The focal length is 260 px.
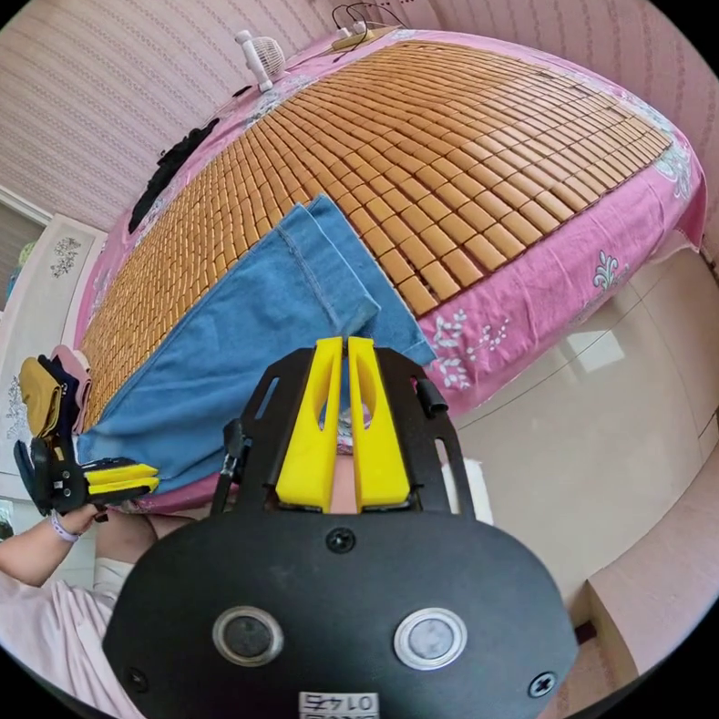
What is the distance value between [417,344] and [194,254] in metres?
0.487

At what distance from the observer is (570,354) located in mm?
567

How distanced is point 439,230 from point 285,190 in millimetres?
273

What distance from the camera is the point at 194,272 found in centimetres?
40.1

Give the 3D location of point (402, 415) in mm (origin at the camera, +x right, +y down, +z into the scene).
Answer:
(14, 18, 80)

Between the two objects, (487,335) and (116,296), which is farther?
(116,296)

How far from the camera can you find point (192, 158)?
70.1cm

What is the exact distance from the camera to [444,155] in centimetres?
24.1

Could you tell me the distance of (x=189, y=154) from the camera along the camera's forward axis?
29.84 inches

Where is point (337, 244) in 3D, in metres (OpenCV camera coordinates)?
(-0.023, -0.124, 0.260)

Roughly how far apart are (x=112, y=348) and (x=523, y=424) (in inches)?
45.94

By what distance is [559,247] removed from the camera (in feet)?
0.589

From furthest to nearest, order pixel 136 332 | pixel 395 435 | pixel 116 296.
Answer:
pixel 116 296 → pixel 136 332 → pixel 395 435

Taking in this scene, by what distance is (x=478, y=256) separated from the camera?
20.5 centimetres

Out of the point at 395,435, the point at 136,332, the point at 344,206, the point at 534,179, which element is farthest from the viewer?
the point at 136,332

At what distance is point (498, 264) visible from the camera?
196mm

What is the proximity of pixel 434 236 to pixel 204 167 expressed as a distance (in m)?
0.842

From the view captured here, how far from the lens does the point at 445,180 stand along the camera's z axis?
0.234 m

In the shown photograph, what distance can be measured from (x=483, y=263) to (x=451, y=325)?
0.063m

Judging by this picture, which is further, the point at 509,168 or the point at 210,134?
the point at 210,134

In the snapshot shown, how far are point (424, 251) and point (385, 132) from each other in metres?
0.244

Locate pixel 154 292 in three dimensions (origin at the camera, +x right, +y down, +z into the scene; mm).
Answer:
(-493, -155, 481)

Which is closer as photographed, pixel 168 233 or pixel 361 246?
pixel 361 246
